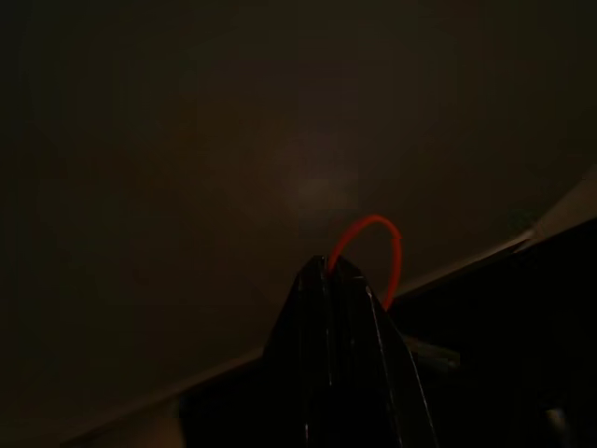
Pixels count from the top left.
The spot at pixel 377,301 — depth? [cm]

8.7

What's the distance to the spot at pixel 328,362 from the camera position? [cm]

7.2

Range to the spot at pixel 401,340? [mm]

78

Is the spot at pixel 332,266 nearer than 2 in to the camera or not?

no

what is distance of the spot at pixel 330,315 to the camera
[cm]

8.2

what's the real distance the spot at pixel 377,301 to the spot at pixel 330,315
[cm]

1.3

